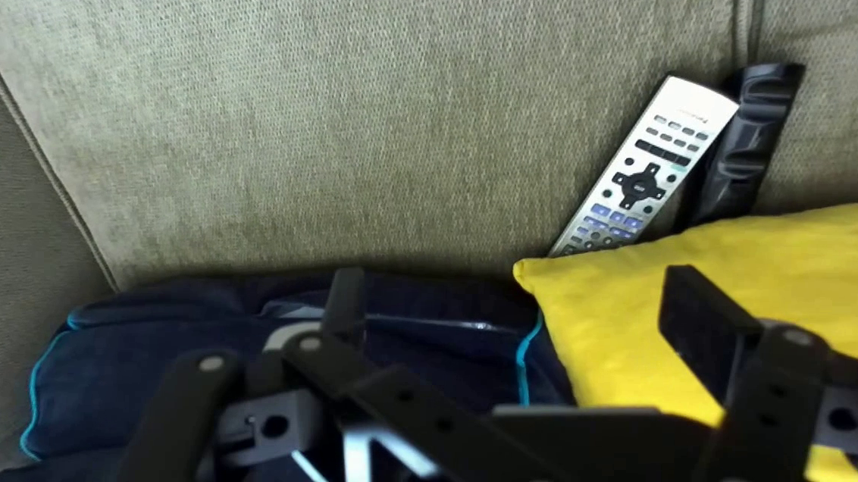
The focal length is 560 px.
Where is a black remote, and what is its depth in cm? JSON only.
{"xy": [745, 140], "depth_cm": 35.8}
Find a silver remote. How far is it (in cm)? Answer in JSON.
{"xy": [643, 171], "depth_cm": 37.4}
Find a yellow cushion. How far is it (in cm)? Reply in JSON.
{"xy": [780, 263], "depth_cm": 34.1}
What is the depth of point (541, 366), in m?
0.372
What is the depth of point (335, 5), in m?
0.365
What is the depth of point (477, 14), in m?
0.358
